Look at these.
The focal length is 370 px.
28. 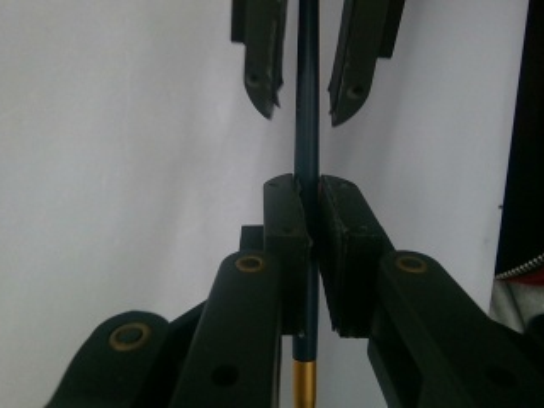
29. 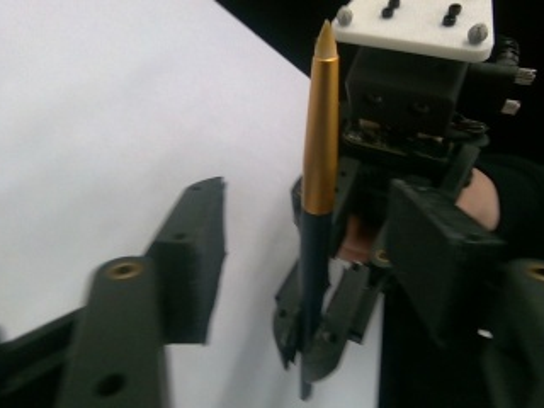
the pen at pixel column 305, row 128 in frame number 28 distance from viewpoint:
89 millimeters.
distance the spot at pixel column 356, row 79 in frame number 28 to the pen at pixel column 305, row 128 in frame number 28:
23 millimeters.
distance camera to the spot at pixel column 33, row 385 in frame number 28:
151 millimeters.
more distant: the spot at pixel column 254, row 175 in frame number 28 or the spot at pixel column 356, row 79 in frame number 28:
The spot at pixel column 254, row 175 in frame number 28.
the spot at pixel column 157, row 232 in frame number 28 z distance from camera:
163 millimeters.
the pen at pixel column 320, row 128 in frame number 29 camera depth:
98 millimeters.
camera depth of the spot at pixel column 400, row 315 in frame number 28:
63 millimeters.
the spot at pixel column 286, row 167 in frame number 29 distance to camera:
347 millimeters.
